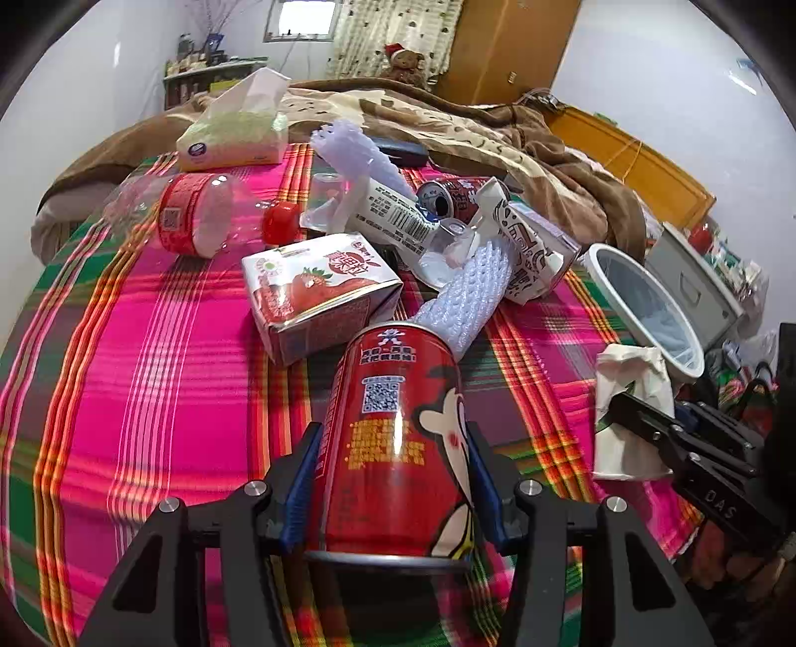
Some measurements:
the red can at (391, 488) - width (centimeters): 4.7
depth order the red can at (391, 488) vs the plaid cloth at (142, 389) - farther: plaid cloth
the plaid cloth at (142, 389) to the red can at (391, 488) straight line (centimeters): 13.7
